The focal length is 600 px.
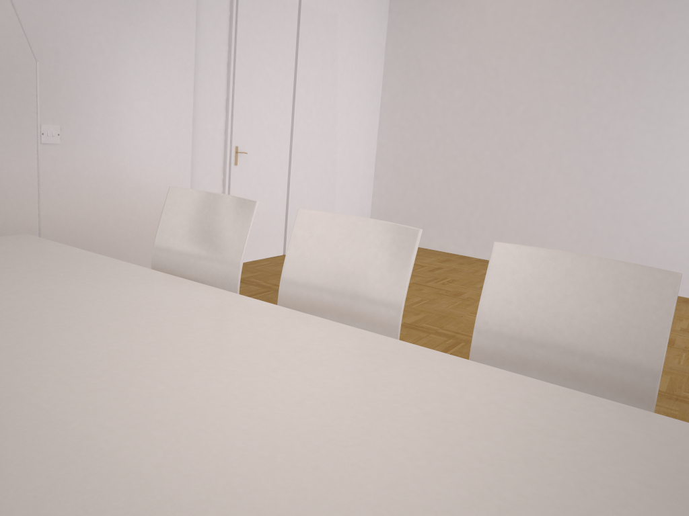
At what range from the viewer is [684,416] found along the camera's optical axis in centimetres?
284

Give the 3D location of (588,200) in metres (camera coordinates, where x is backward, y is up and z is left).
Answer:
(-5.67, 0.43, -2.32)

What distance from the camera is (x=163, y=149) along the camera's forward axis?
4160 millimetres

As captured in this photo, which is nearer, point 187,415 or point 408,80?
point 187,415

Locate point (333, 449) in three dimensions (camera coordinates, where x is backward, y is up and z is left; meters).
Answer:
(-0.90, -0.31, 0.02)

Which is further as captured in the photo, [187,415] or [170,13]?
[170,13]

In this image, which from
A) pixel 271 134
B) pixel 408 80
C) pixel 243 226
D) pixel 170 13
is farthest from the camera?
pixel 408 80

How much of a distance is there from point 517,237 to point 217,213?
4415mm

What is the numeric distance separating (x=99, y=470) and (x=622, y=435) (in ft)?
2.75

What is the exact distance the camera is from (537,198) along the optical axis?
5938 millimetres

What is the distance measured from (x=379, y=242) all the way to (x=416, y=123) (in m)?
4.90

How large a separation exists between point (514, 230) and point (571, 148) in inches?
38.5

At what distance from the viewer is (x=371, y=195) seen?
6973 millimetres

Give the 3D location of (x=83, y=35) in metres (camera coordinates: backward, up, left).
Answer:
(-3.54, 1.25, 1.55)

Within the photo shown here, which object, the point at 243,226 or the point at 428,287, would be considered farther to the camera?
the point at 428,287

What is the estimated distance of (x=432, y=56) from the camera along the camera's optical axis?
20.9 ft

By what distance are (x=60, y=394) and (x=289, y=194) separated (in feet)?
15.4

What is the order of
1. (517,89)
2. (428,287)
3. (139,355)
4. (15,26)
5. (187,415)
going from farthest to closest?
(517,89) > (428,287) > (15,26) > (139,355) > (187,415)

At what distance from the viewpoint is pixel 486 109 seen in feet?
20.1

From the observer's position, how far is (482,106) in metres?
6.14

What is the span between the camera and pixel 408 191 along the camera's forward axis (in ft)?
22.0

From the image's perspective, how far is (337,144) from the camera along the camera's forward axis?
6.21 meters

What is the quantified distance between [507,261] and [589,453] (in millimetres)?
776
